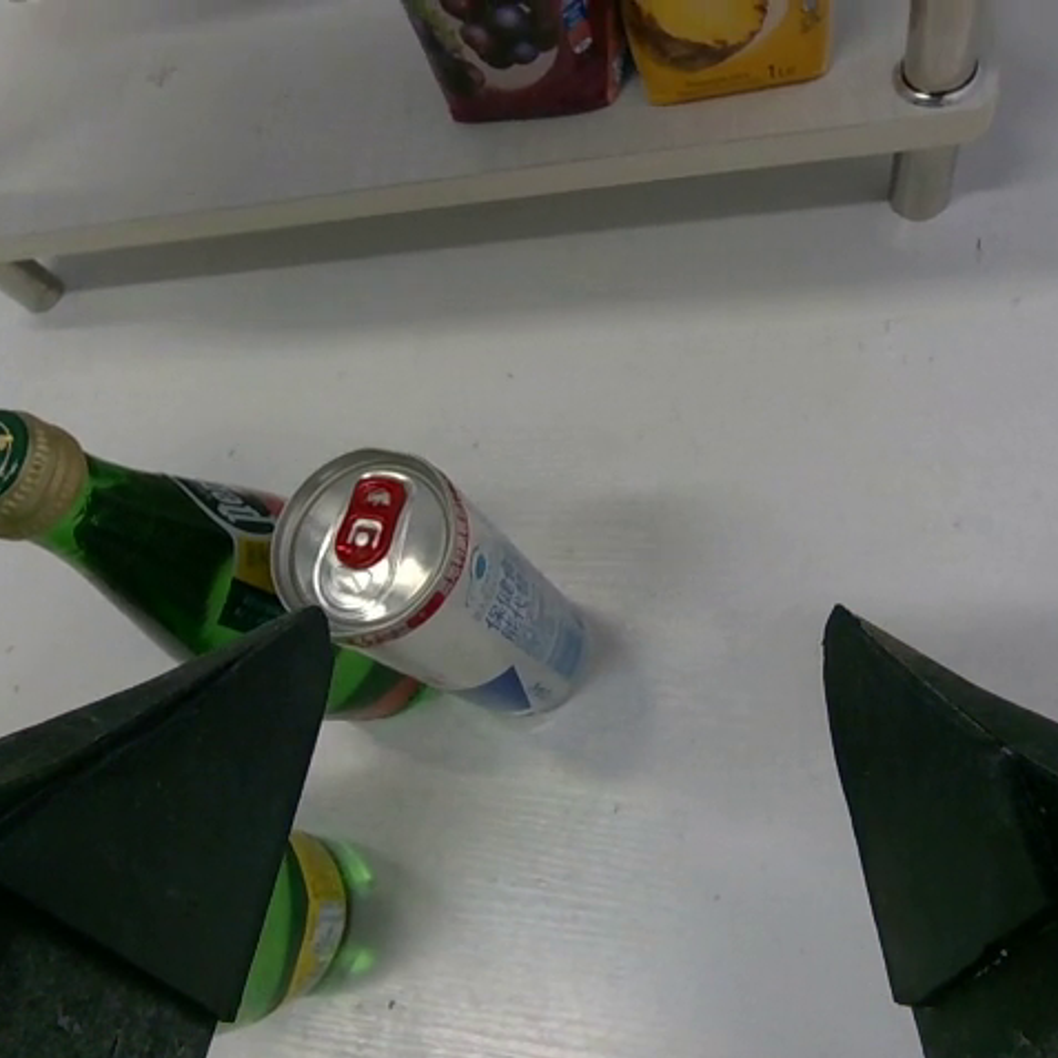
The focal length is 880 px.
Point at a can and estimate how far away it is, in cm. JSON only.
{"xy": [424, 588], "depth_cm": 21.4}
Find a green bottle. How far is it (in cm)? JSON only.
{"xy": [174, 548], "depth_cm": 22.3}
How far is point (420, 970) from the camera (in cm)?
30.8
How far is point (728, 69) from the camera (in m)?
0.316
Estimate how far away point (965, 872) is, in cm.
9.0
